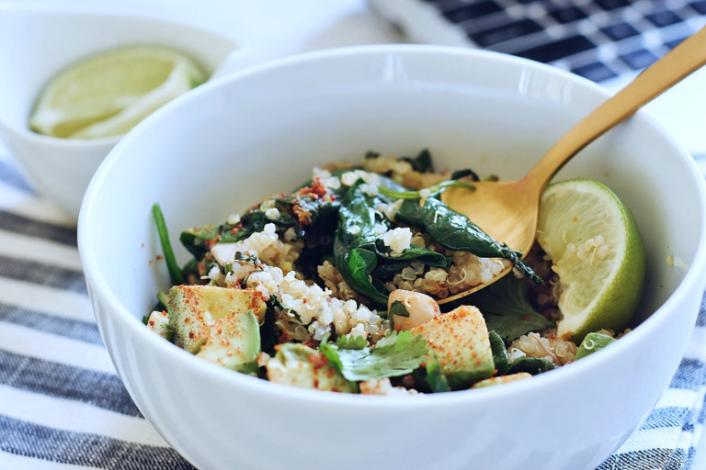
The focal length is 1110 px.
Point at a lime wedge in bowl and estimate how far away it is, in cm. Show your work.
Pixel: (112, 91)
Edge pixels: (29, 120), (195, 63)
Size in the image = sqrt((195 - 29)**2 + (120 - 63)**2) = 176 px
Physical size ~ 5.9 cm
Depth = focal length * physical size / size in the image = 1110 * 5.9 / 176 = 37.2 cm
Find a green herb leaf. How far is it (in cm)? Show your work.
Pixel: (379, 357)
Edge pixels: (332, 363), (426, 351)
Size in the image = sqrt((426 - 332)**2 + (363 - 351)**2) = 95 px
Physical size ~ 1.9 cm
Depth = focal length * physical size / size in the image = 1110 * 1.9 / 95 = 22.2 cm
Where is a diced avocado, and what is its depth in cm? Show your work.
Pixel: (207, 310)
Edge pixels: (169, 321), (261, 295)
Size in the image = sqrt((261 - 169)**2 + (321 - 295)**2) = 96 px
Physical size ~ 2.1 cm
Depth = focal length * physical size / size in the image = 1110 * 2.1 / 96 = 24.3 cm
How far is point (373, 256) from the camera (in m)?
0.261
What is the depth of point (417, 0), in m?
0.413
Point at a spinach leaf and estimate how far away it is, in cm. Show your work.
Pixel: (358, 243)
Edge pixels: (353, 184), (365, 296)
Size in the image = sqrt((365 - 353)**2 + (296 - 184)**2) = 113 px
Physical size ~ 2.7 cm
Depth = focal length * physical size / size in the image = 1110 * 2.7 / 113 = 26.5 cm
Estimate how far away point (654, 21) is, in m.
0.408
